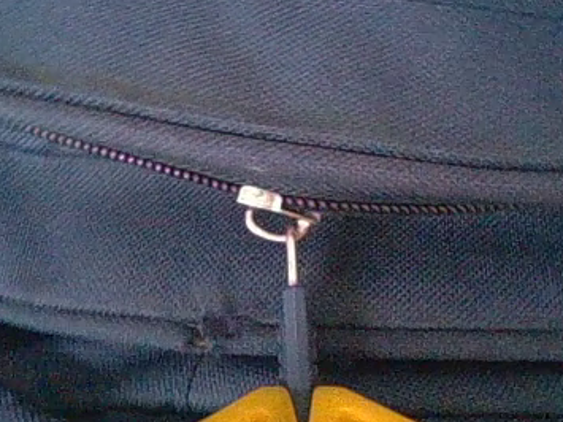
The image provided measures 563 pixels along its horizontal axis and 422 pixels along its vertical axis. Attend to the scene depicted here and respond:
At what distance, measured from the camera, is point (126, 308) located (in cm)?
12.5

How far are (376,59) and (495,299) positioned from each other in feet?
0.16

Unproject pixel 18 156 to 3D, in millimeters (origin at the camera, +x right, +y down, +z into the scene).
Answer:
(-53, -11, 127)

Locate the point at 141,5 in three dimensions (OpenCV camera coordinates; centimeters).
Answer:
(-2.8, -4.1, 12.3)

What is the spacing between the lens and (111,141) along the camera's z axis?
0.12m

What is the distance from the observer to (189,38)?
121mm

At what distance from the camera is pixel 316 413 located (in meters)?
0.08

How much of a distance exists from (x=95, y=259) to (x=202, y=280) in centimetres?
2.3

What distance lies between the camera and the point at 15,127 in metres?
0.12

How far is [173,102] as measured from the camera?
118 mm

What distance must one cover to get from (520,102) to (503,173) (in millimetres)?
14

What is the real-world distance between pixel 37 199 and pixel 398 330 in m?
0.08

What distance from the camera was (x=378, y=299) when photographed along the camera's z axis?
117mm

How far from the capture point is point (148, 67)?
0.12 m
